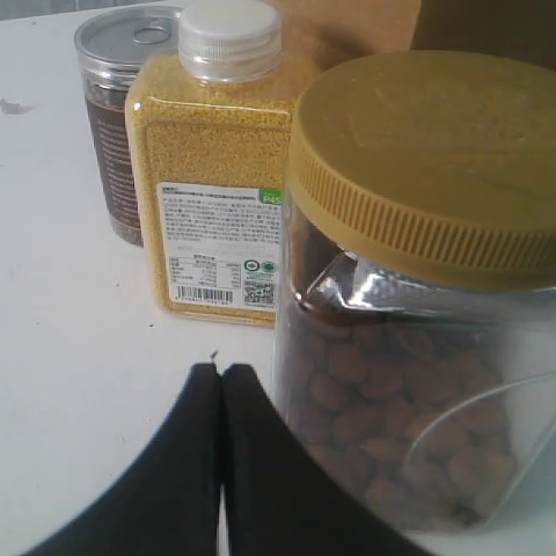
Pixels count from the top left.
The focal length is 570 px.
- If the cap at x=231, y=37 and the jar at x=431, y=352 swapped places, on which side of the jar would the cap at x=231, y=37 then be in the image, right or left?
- Right
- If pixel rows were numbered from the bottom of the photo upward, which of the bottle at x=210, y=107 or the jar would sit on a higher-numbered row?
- The bottle
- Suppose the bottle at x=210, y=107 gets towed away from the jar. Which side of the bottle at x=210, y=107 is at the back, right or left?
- Right
